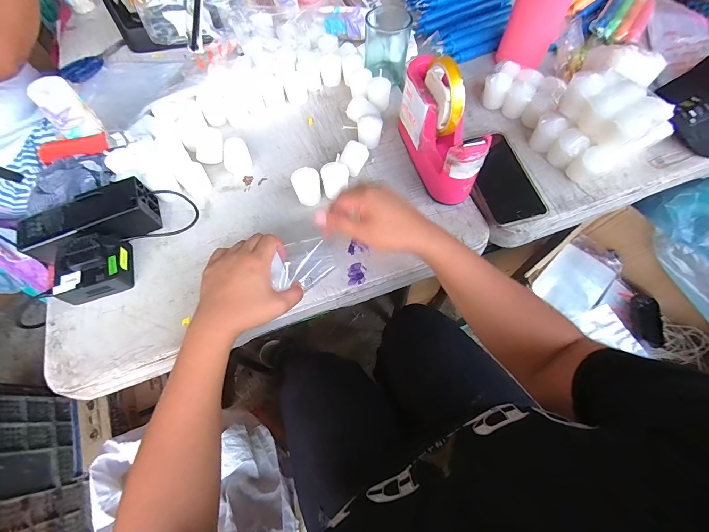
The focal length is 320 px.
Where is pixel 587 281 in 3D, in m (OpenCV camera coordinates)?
(0.508, 0.033, 0.705)

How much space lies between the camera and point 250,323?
31.9 centimetres

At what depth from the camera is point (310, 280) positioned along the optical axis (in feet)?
1.379

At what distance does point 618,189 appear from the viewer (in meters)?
0.466

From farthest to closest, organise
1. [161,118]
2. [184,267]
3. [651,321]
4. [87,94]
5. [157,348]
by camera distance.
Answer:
1. [651,321]
2. [87,94]
3. [161,118]
4. [184,267]
5. [157,348]

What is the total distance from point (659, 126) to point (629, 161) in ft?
0.169

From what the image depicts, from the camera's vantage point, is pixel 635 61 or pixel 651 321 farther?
pixel 651 321

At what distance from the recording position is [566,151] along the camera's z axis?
451 millimetres

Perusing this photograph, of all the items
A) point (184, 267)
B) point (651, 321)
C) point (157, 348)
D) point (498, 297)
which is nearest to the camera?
point (498, 297)

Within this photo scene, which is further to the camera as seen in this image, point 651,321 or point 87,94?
point 651,321

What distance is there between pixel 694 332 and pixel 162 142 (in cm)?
105.8

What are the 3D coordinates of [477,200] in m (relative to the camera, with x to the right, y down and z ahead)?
(0.178, -0.094, 0.466)

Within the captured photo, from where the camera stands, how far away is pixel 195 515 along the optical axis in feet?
0.888

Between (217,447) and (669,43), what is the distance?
3.022 ft

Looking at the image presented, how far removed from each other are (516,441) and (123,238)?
0.494m

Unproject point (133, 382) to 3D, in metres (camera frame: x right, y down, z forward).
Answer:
(-0.274, 0.144, 0.400)

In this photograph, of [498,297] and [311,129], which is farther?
[311,129]

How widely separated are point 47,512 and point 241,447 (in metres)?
0.714

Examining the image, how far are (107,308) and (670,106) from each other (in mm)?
745

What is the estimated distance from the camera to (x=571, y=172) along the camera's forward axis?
1.515ft

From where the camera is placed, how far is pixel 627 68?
433 millimetres

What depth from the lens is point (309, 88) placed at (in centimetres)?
57.3

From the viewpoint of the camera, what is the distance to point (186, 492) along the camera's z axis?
0.272m
